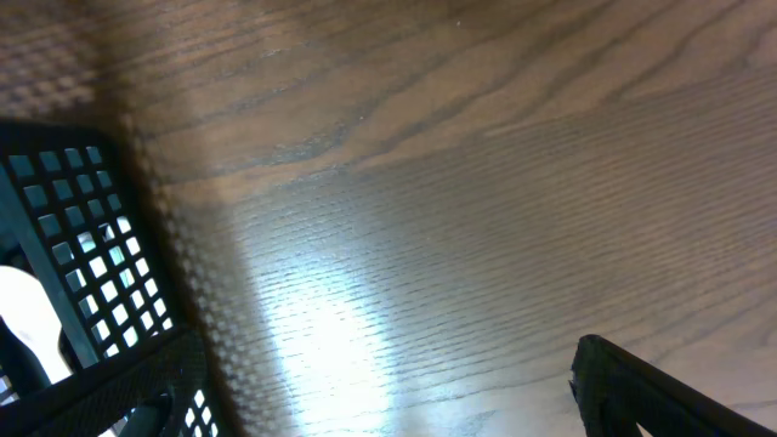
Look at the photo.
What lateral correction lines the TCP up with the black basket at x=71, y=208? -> left 5.4 in
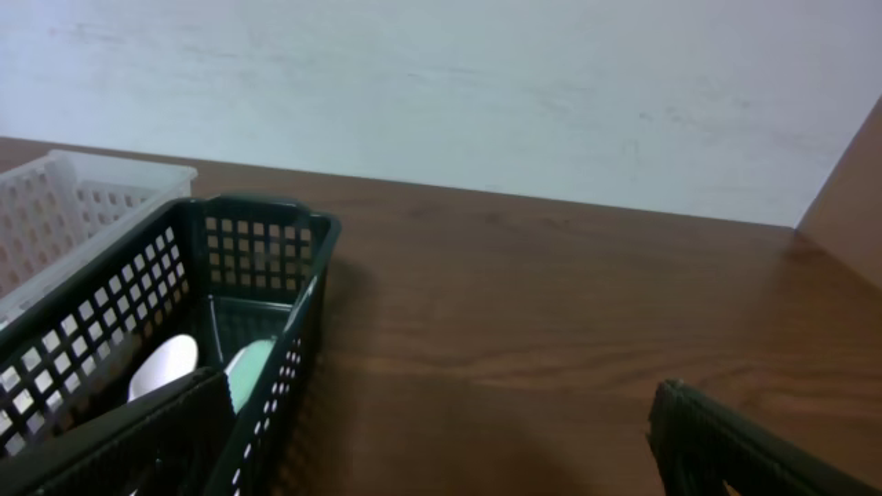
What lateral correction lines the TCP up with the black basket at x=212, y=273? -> left 7.1 in
